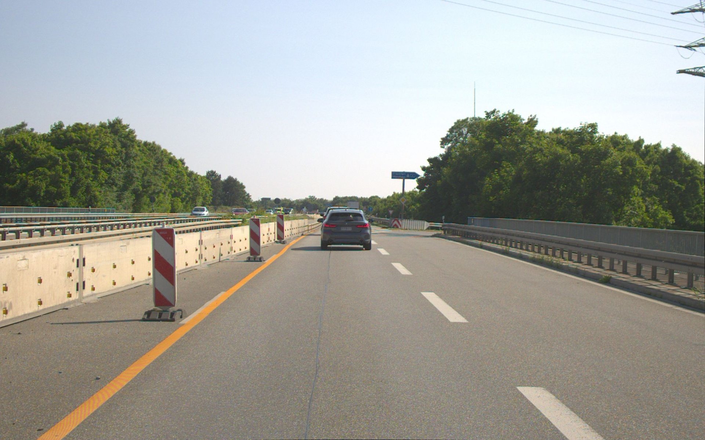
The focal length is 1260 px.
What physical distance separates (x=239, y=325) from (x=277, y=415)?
6.61 meters

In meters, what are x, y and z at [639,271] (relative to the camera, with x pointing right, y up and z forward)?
(6.65, -1.28, 28.96)

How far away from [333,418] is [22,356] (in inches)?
180

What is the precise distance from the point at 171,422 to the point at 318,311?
9.42 metres

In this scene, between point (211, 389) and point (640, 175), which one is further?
point (640, 175)

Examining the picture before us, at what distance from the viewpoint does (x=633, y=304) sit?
20.5 meters

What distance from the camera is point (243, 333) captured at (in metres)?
14.7

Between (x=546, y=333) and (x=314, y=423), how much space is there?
734 centimetres

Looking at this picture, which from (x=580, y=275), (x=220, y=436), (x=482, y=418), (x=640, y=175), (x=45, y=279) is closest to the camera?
(x=220, y=436)

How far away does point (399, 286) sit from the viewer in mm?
24072

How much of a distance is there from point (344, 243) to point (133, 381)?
108ft

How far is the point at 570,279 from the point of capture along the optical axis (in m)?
27.6

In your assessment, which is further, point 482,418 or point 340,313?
point 340,313

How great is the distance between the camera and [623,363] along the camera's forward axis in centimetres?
1257

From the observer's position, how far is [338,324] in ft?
52.6

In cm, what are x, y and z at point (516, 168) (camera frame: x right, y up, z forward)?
(969, 272, 7349)

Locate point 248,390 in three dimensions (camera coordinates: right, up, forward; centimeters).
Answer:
(-83, -141, 1020)

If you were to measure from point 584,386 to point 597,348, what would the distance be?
3048mm

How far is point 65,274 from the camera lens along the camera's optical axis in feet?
56.2

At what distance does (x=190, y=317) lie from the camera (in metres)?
16.2

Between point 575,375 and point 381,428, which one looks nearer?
point 381,428

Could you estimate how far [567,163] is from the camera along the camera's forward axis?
204ft

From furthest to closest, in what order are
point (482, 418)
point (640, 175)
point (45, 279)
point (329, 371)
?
point (640, 175), point (45, 279), point (329, 371), point (482, 418)
